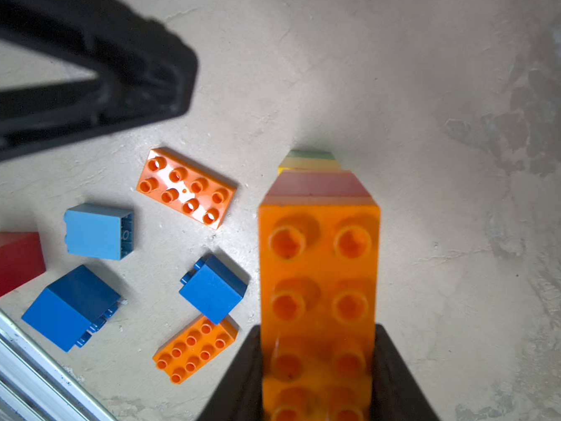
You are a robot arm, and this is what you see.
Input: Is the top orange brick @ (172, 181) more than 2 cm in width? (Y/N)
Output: Y
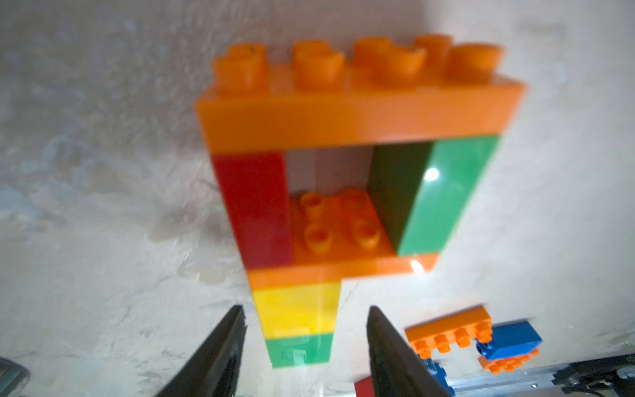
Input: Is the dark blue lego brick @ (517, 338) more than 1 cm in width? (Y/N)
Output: Y
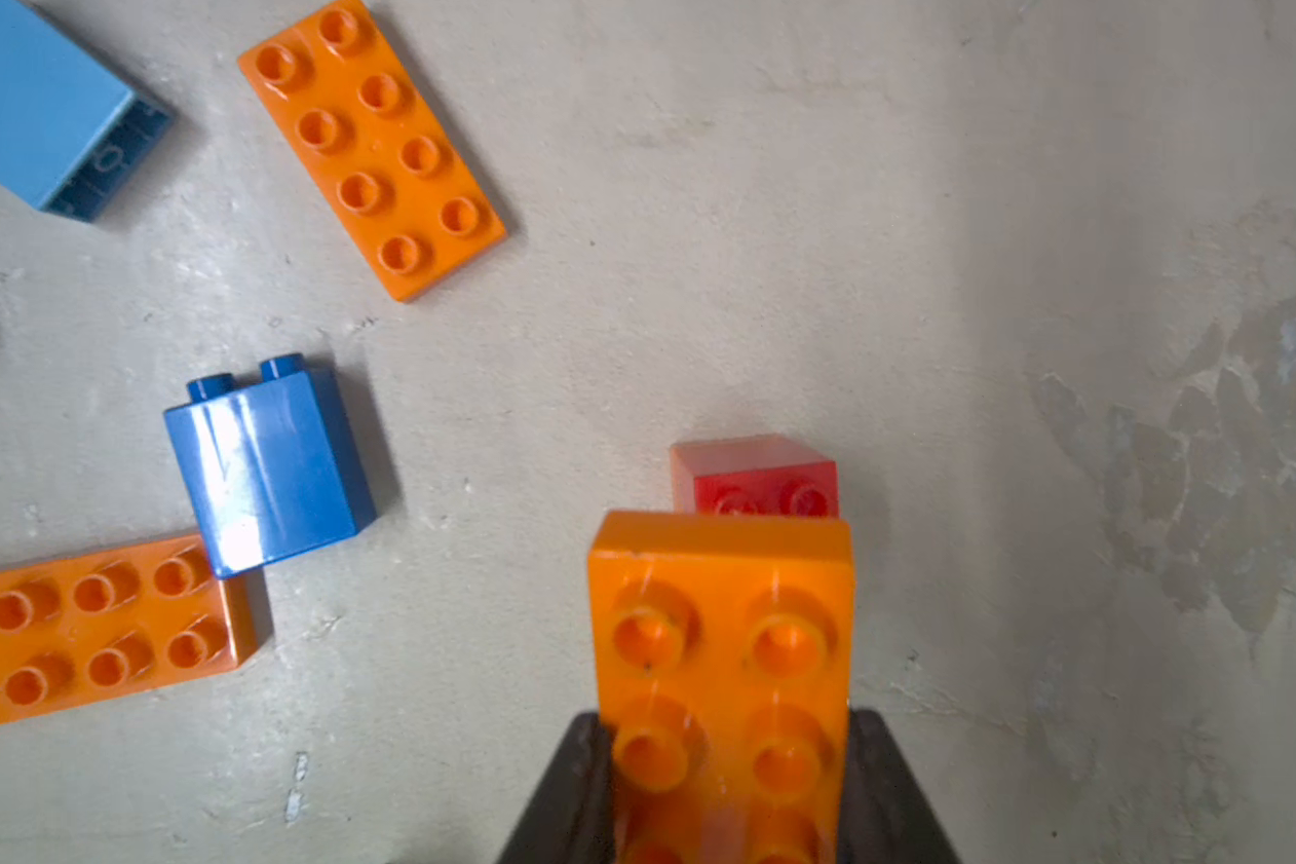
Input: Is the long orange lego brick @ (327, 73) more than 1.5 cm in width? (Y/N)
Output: Y
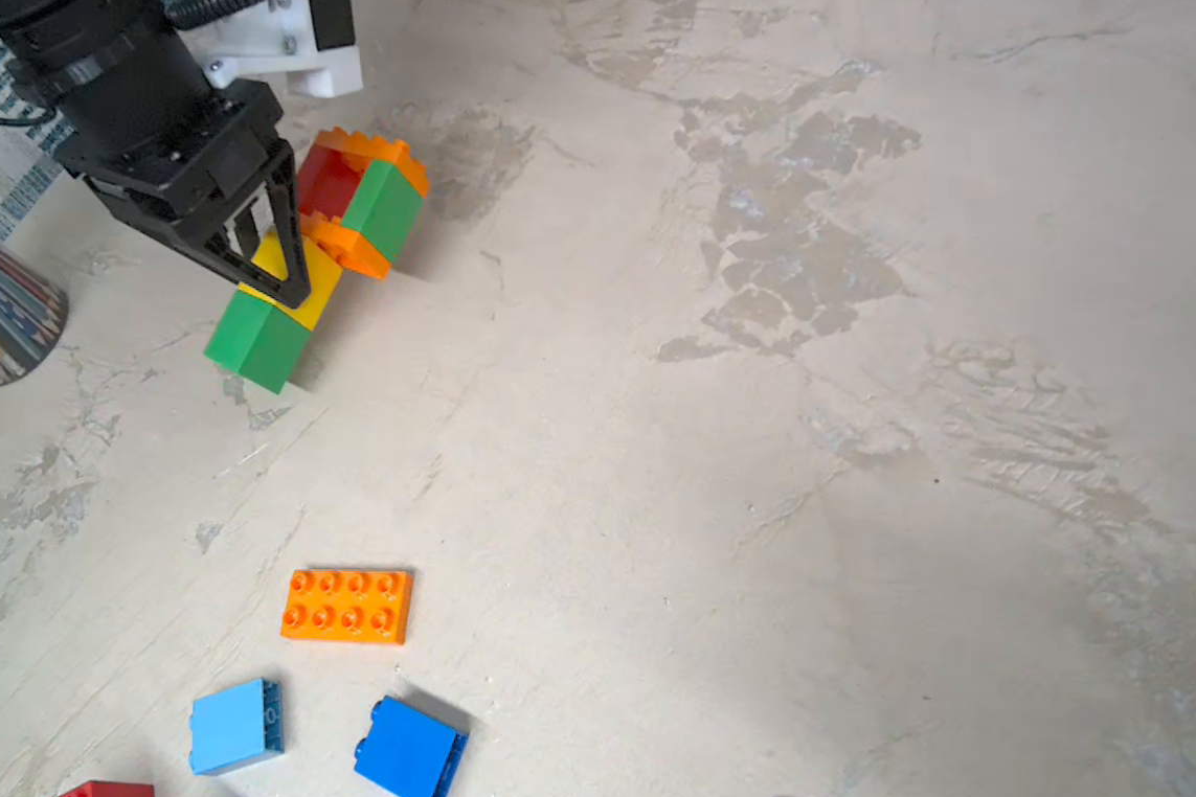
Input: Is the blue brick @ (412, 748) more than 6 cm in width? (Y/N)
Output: N
